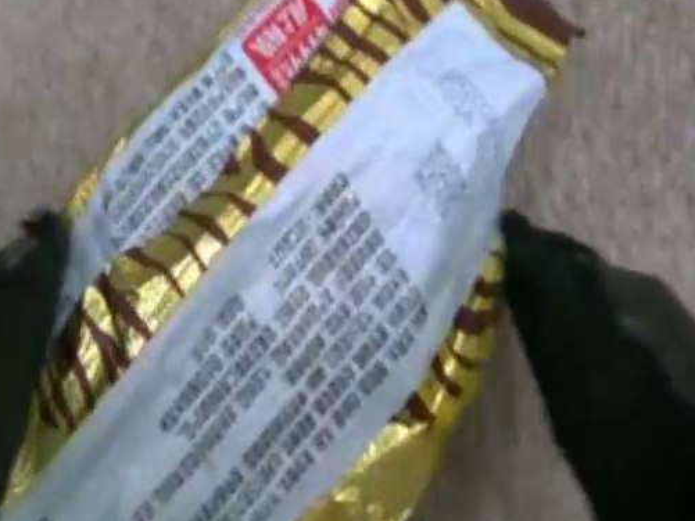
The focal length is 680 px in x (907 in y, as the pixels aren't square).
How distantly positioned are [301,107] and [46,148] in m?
0.05

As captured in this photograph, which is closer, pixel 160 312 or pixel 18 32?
pixel 160 312

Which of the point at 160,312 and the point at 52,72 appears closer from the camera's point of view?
the point at 160,312

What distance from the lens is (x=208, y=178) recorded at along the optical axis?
0.10 meters

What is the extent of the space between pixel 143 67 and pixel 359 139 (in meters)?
0.04

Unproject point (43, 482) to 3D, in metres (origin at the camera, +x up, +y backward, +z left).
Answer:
(-0.023, -0.088, 0.042)

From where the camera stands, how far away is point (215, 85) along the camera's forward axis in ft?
0.35

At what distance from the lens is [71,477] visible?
8.8 centimetres

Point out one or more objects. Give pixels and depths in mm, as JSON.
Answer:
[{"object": "flat gold foil wrapper", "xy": [286, 316], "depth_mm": 94}]

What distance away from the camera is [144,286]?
3.73 inches

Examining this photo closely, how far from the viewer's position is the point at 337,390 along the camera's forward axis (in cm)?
9.4

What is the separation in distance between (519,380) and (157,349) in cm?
6.3

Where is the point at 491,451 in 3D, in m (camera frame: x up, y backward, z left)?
(-0.024, -0.121, -0.024)

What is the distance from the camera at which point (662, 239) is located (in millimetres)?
126

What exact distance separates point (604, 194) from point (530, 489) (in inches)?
1.60

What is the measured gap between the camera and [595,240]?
0.12m

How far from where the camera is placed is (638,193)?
12.7cm
